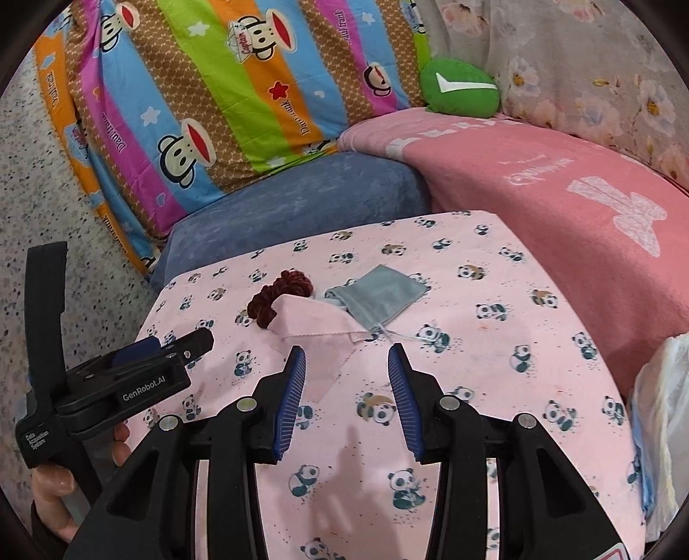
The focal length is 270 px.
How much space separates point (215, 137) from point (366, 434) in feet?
2.83

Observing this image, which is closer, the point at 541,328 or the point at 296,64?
the point at 541,328

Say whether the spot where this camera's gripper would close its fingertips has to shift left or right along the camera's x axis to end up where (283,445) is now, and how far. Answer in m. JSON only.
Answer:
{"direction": "left", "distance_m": 0.021}

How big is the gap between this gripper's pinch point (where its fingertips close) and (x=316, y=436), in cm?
12.3

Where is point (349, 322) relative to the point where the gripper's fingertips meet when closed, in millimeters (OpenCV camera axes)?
(2, -4, 132)

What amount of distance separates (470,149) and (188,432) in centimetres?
68.0

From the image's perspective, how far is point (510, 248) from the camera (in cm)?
32.3

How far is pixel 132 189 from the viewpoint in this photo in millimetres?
580

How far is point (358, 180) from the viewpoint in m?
0.65

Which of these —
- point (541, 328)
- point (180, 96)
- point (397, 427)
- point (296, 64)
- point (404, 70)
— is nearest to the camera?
point (397, 427)

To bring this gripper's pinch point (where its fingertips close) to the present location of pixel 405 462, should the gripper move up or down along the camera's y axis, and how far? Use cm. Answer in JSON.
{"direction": "down", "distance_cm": 9.9}

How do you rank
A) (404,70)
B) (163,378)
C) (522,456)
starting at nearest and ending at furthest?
(522,456) → (163,378) → (404,70)

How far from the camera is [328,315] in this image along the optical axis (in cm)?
26.3

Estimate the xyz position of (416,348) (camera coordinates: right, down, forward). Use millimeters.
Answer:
(69, 57, 251)

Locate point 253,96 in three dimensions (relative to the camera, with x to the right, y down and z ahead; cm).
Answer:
(-28.4, -59.6, 62.7)

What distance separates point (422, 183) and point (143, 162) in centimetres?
82.6

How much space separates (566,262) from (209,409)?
53.8 centimetres

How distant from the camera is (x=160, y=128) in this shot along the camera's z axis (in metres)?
0.54

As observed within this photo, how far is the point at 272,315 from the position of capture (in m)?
0.30

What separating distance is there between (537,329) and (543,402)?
0.272 ft

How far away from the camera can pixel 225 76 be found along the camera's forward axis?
539 mm

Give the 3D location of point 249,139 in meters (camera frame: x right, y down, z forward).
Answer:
(-0.310, -0.481, 0.718)

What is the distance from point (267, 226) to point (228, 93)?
1.581 feet

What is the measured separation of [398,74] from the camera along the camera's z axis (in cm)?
79.6

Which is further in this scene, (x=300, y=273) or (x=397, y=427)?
(x=300, y=273)

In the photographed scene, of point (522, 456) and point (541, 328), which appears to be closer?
point (522, 456)

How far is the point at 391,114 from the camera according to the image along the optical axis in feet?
2.87
